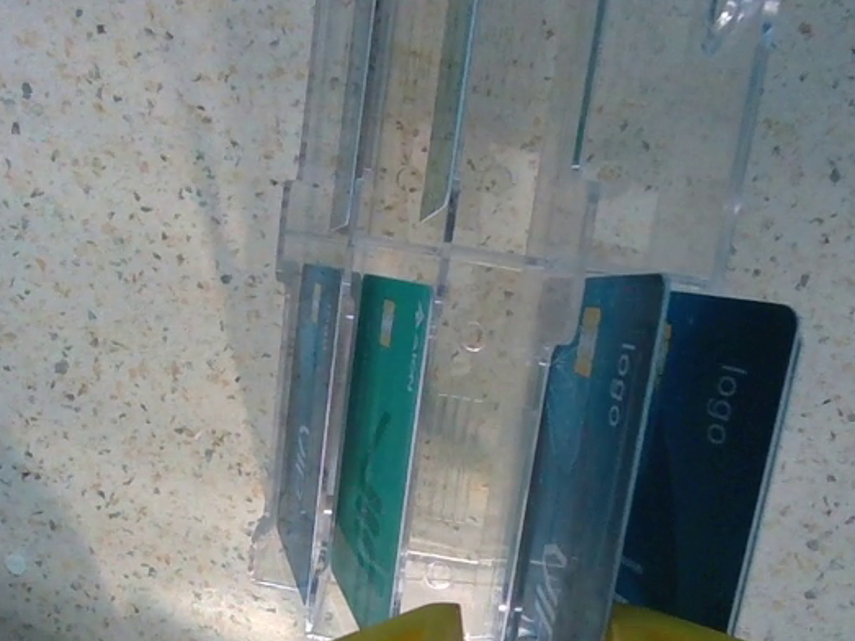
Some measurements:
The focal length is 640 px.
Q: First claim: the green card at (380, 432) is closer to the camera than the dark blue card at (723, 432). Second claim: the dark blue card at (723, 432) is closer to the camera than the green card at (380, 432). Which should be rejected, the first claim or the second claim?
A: the first claim
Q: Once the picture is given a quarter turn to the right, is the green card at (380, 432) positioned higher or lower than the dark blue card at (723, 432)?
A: higher
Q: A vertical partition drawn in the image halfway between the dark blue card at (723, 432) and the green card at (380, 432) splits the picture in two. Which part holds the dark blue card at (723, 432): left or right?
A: right
